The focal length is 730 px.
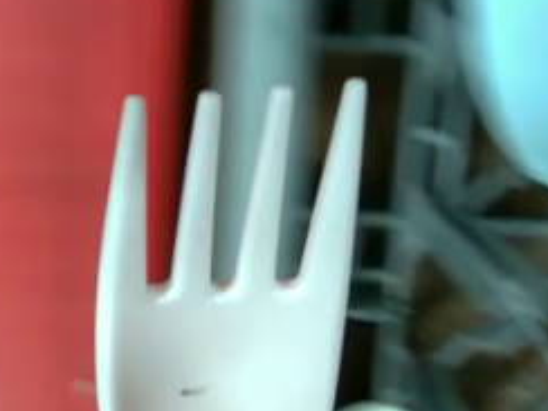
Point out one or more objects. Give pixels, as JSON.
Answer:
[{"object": "white fork", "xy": [218, 329]}]

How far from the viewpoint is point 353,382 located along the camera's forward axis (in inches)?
10.20

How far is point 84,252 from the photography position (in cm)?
25.4

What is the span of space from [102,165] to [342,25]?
9.1cm

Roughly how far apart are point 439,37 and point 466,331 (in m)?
0.10

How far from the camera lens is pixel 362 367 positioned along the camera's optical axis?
0.26m

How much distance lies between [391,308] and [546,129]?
0.350ft

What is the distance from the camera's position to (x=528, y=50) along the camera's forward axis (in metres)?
0.16

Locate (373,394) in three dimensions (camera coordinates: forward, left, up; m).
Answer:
(0.258, -0.035, -0.067)

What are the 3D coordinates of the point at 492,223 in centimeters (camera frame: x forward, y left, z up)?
(24.4, -7.0, -0.6)

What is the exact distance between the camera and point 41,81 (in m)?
0.24

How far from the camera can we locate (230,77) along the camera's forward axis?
240mm

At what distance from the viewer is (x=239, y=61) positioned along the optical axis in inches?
9.39

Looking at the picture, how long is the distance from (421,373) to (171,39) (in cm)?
14.2

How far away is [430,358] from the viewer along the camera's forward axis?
25.6 centimetres
